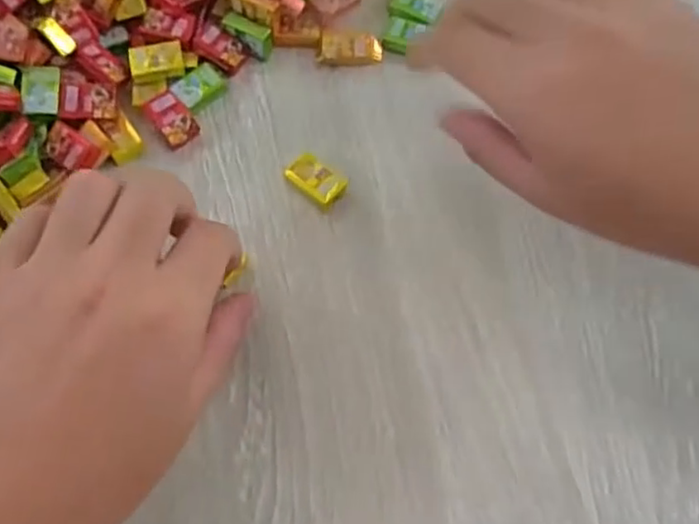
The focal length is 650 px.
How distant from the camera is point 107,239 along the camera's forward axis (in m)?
0.220

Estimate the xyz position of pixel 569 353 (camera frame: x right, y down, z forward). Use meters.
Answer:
(0.095, 0.039, 0.289)

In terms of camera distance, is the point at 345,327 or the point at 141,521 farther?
the point at 345,327

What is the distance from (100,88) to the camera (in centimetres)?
30.5

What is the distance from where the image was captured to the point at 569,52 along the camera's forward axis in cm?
23.0

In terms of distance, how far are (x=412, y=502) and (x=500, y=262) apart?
0.113 m

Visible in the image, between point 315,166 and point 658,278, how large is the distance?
0.166m

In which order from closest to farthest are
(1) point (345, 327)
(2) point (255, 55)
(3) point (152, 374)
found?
(3) point (152, 374)
(1) point (345, 327)
(2) point (255, 55)

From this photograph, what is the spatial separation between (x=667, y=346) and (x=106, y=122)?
0.276 metres

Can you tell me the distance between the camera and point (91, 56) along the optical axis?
0.312m

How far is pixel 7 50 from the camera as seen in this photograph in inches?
11.55

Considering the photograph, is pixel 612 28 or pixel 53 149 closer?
pixel 612 28

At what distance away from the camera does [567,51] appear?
0.229 meters

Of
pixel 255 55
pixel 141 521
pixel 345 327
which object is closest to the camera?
pixel 141 521

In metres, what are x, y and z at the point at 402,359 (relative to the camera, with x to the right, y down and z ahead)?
(0.023, 0.042, 0.284)

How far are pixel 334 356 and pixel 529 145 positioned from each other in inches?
4.63

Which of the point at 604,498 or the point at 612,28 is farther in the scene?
the point at 604,498

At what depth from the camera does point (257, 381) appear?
278 millimetres

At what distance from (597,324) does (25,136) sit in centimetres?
27.2

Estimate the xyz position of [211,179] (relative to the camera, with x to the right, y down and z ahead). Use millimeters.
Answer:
(-68, -40, 313)

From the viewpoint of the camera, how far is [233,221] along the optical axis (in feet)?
1.003

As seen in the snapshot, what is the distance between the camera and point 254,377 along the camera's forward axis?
0.278 m

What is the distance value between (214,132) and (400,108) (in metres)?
0.094
